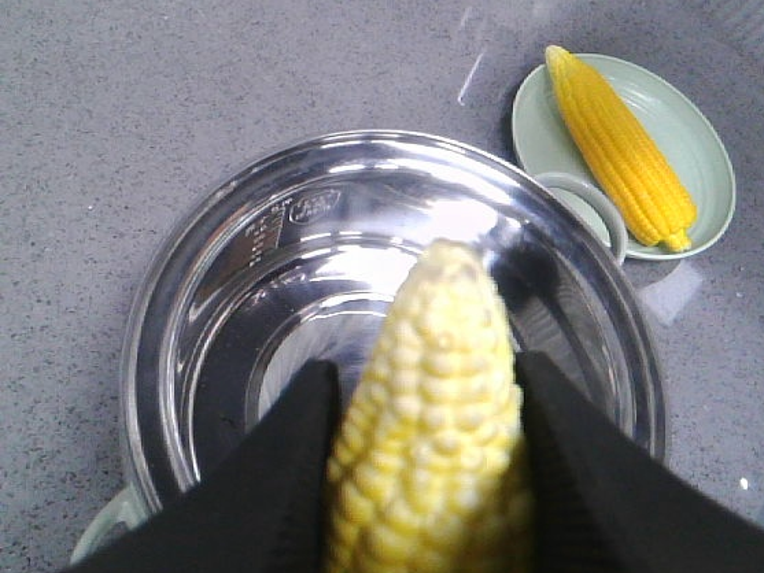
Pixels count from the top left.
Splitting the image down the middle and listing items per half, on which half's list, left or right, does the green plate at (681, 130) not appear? left
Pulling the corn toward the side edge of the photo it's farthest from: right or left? left
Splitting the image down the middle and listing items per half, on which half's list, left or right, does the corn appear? right
